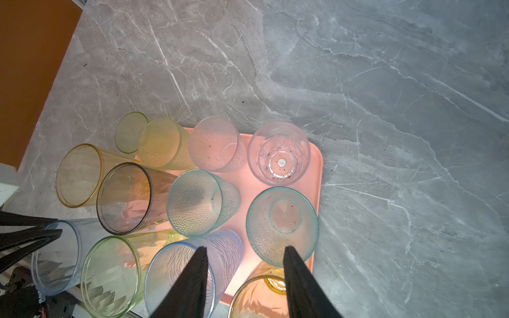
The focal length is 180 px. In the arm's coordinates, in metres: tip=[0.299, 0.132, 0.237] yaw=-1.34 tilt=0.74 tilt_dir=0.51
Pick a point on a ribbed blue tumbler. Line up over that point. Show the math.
Ribbed blue tumbler: pixel (168, 264)
Spot straight below the gripper: (273, 228)
Gap right in the image ≈ -0.115 m
Gap up in the image ≈ -0.038 m
Image right, in the arm's axes = (cos(yaw), sin(yaw)) = (cos(-1.34), sin(-1.34)) = (0.229, -0.973)
Image up, in the arm's axes = (-sin(yaw), cos(yaw)) = (0.973, 0.229)
Move = gap right × image right + gap up × image up = -0.115 × (0.229, -0.973) + (-0.038) × (0.973, 0.229) = (-0.063, 0.103) m
Goal = tip + move = (0.299, 0.132) + (-0.063, 0.103) = (0.236, 0.235) m
Length of the move = √((-0.063)² + 0.103²) = 0.121 m
Lined up to begin with (within 0.02 m)? 0.121 ≥ 0.02, so no
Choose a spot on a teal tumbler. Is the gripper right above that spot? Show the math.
Teal tumbler: pixel (280, 223)
Spot straight below the gripper: (273, 228)
Gap right in the image ≈ 0.007 m
Gap up in the image ≈ 0.005 m
Image right, in the arm's axes = (cos(yaw), sin(yaw)) = (cos(-1.34), sin(-1.34)) = (0.229, -0.973)
Image up, in the arm's axes = (-sin(yaw), cos(yaw)) = (0.973, 0.229)
Move = gap right × image right + gap up × image up = 0.007 × (0.229, -0.973) + 0.005 × (0.973, 0.229) = (0.006, -0.006) m
Goal = tip + move = (0.299, 0.132) + (0.006, -0.006) = (0.305, 0.126) m
Length of the move = √(0.006² + (-0.006)²) = 0.008 m
Lined up (within 0.02 m)? 0.008 < 0.02, so yes
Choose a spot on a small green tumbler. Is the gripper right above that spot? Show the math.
Small green tumbler: pixel (129, 132)
Spot straight below the gripper: (273, 228)
Gap right in the image ≈ -0.262 m
Gap up in the image ≈ 0.139 m
Image right, in the arm's axes = (cos(yaw), sin(yaw)) = (cos(-1.34), sin(-1.34)) = (0.229, -0.973)
Image up, in the arm's axes = (-sin(yaw), cos(yaw)) = (0.973, 0.229)
Move = gap right × image right + gap up × image up = -0.262 × (0.229, -0.973) + 0.139 × (0.973, 0.229) = (0.075, 0.287) m
Goal = tip + move = (0.299, 0.132) + (0.075, 0.287) = (0.374, 0.419) m
Length of the move = √(0.075² + 0.287²) = 0.297 m
Lined up (within 0.02 m)? 0.297 ≥ 0.02, so no
